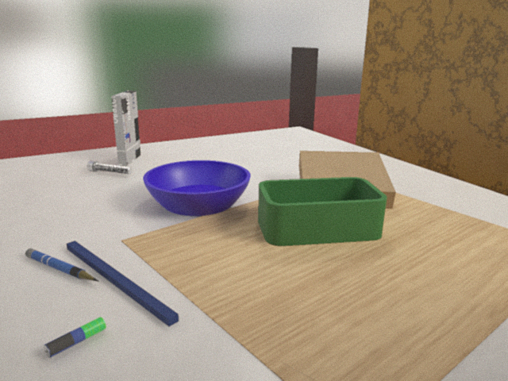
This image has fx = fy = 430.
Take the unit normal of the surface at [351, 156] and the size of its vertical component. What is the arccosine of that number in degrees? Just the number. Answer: 12
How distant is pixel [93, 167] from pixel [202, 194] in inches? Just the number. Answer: 11
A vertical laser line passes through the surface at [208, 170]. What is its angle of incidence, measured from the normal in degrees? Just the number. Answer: 63
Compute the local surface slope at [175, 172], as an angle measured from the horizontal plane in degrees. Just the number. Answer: 63
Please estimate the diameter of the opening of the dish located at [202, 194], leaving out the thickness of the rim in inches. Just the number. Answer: 5
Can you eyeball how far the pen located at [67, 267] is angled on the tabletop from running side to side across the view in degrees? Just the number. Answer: 31
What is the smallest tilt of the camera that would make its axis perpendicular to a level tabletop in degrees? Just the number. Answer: 70
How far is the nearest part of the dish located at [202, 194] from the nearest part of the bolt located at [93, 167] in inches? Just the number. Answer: 4
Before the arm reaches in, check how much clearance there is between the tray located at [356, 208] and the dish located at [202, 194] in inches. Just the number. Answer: 1
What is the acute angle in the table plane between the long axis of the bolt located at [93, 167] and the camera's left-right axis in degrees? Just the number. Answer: 20
